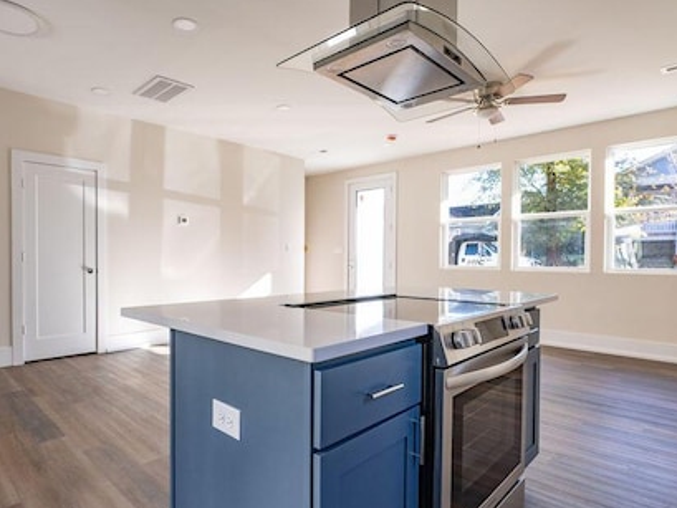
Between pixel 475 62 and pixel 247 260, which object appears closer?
pixel 475 62

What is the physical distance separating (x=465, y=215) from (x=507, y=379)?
16.2ft

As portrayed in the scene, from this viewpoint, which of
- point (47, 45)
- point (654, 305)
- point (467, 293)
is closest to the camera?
point (467, 293)

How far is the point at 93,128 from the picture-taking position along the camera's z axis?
4329mm

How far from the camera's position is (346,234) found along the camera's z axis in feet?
25.5

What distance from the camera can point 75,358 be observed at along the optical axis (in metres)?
4.12

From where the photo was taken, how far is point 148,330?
484cm

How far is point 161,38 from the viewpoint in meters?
2.96

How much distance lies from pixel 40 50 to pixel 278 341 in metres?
3.42

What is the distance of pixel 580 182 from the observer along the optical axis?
18.0 feet

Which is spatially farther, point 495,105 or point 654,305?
point 654,305

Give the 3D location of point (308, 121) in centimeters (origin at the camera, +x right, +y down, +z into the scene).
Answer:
(-37, -151, 492)

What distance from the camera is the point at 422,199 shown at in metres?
6.74

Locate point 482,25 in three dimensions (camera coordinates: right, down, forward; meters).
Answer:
(0.92, -1.50, 2.99)

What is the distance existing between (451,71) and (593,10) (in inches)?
67.6

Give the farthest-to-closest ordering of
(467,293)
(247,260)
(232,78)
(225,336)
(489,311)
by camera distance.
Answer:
(247,260), (232,78), (467,293), (489,311), (225,336)

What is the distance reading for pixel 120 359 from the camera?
415 cm

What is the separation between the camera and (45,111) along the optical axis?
3973mm

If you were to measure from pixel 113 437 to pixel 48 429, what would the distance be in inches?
17.8

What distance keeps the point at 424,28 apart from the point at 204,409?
4.71 ft

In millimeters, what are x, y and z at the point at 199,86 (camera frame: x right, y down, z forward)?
(-1281, -1518, 3812)

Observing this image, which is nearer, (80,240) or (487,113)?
(487,113)

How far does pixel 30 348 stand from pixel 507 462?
422 cm
